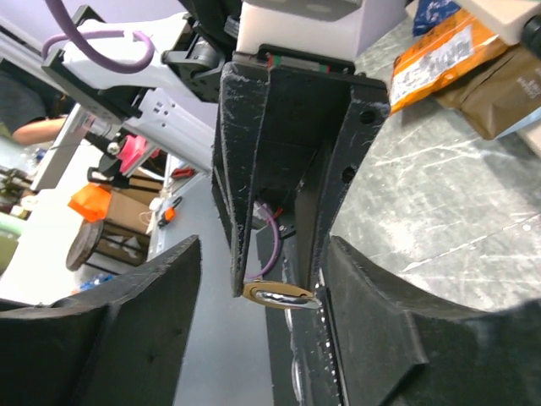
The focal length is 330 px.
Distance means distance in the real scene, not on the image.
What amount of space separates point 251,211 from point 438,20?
0.569 metres

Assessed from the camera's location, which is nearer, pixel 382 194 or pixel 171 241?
pixel 382 194

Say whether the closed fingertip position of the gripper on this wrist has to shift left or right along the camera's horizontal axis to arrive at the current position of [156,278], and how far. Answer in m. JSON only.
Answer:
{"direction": "left", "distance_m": 0.029}

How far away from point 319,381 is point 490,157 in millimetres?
395

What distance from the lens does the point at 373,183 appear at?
56.6 cm

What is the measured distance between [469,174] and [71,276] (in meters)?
2.397

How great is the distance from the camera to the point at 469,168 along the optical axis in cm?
46.2

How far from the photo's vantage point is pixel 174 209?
1022mm

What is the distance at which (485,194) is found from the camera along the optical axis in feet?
1.422

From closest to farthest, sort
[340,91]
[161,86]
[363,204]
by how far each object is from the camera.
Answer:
[340,91], [161,86], [363,204]

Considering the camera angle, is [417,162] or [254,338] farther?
[254,338]

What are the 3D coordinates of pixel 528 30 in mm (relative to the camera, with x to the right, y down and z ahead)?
(186, -126, 243)

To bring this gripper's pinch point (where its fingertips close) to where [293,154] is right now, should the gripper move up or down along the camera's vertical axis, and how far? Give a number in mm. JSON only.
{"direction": "up", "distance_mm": 47}

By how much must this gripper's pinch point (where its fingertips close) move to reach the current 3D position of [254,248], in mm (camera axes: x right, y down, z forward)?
(-40, 79, 545)

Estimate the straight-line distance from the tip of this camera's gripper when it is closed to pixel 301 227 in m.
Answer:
0.064

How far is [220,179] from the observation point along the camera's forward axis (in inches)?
8.08

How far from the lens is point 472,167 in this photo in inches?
18.12

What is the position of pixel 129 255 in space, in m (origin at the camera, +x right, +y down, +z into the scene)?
(-0.988, 0.361, 2.223)

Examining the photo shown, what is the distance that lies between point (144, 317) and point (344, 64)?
0.472 feet

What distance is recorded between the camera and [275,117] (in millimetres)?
179

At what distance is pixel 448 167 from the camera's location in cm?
48.5

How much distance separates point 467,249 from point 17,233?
8.415ft

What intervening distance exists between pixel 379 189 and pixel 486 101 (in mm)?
198

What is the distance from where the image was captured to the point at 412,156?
536 millimetres

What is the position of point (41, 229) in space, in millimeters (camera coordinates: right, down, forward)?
(-1577, 191, 2208)

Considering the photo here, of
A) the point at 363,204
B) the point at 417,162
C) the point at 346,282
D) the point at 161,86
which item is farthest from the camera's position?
the point at 363,204
